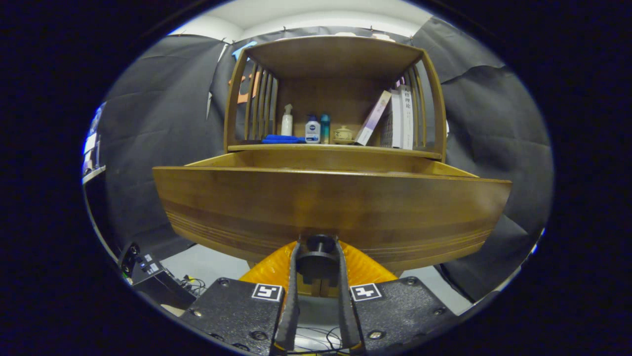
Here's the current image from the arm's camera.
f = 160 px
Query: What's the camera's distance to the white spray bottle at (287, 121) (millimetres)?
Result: 612 millimetres.
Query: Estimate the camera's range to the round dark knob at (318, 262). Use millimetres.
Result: 104 millimetres.
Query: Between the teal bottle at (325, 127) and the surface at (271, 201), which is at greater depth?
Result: The teal bottle at (325, 127).
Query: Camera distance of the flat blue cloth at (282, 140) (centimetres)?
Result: 53.6 centimetres.
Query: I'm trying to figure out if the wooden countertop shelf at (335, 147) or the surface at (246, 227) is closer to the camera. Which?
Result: The surface at (246, 227).
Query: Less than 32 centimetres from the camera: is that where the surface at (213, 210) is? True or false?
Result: True.
